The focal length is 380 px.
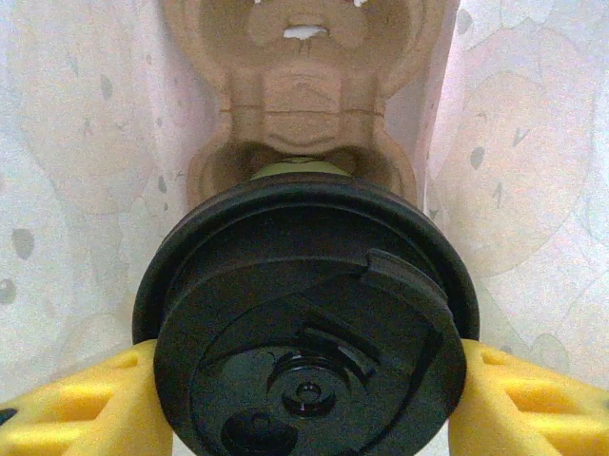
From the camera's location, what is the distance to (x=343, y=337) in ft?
0.237

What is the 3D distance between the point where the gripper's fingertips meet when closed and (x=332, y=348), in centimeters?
2.4

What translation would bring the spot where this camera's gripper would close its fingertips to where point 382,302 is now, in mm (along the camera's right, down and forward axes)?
(13, -21, -24)

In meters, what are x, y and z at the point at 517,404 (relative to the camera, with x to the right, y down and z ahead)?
(0.040, 0.033, 0.070)

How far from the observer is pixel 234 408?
0.257ft

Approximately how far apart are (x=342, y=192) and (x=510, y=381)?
4.9 cm

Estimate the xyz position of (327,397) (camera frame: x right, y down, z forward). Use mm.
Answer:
(5, 35, 76)

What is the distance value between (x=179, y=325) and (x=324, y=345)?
2.8 centimetres

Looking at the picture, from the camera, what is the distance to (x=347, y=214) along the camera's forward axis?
8.1 cm

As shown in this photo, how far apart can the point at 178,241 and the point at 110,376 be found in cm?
3.0

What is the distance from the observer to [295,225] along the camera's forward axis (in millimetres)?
76

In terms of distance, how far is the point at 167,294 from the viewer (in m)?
0.087

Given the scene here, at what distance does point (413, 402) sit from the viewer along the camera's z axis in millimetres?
77

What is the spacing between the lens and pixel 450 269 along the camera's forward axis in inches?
3.37

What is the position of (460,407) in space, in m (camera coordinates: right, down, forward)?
(0.026, 0.030, 0.062)

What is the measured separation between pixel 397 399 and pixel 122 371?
58 mm

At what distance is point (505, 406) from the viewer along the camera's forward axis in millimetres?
63

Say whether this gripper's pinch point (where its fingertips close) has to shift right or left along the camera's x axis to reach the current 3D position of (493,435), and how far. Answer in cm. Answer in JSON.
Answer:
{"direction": "right", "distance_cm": 2.6}

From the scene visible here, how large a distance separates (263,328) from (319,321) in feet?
0.036

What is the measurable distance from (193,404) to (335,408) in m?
0.030

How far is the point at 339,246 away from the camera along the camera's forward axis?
0.230 feet
